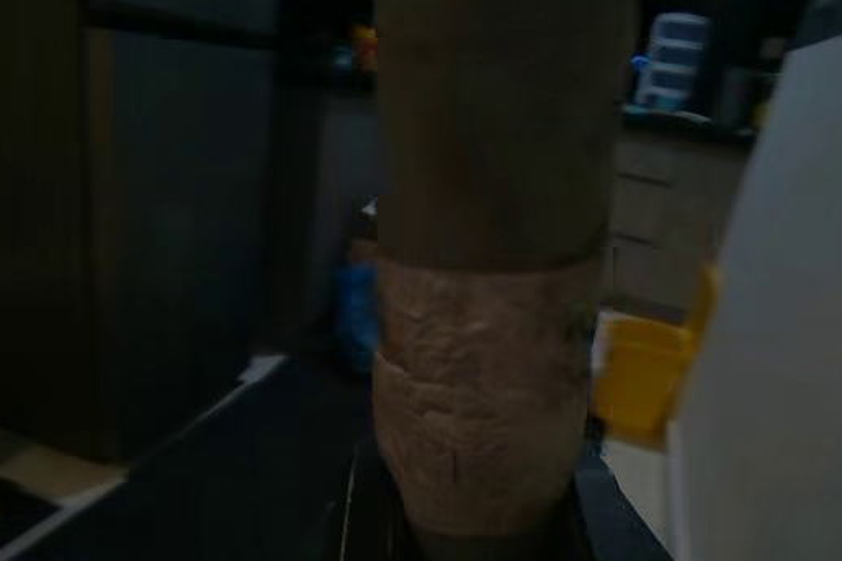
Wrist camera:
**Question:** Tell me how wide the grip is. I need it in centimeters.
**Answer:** 2.3

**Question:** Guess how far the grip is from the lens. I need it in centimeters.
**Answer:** 6.6

